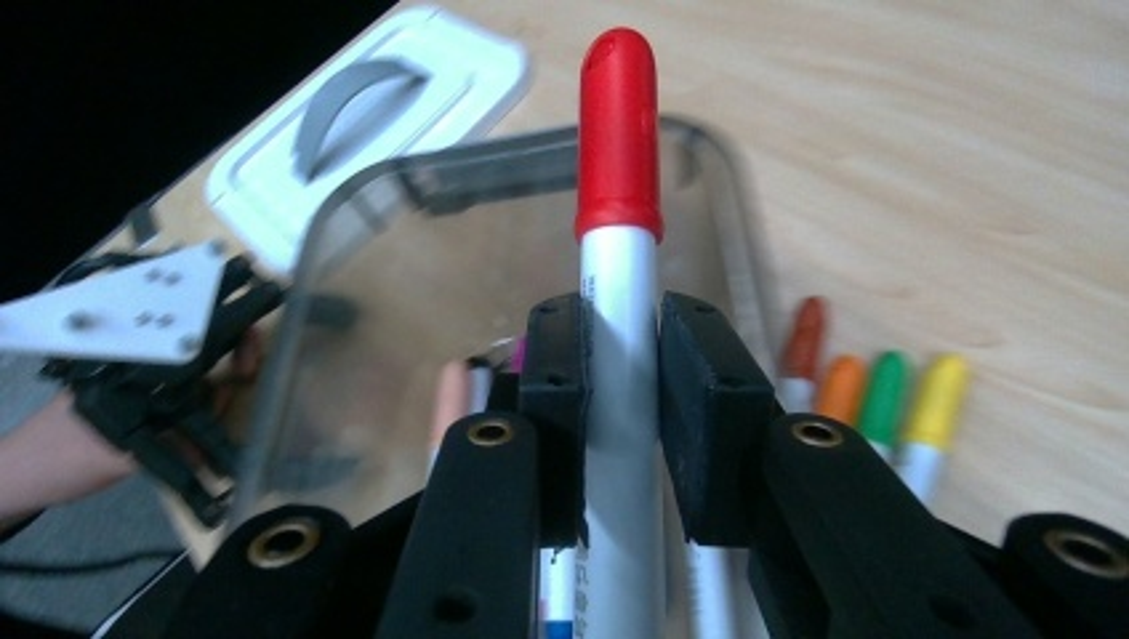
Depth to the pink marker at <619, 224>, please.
around 12.9 centimetres

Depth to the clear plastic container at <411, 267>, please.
around 27.4 centimetres

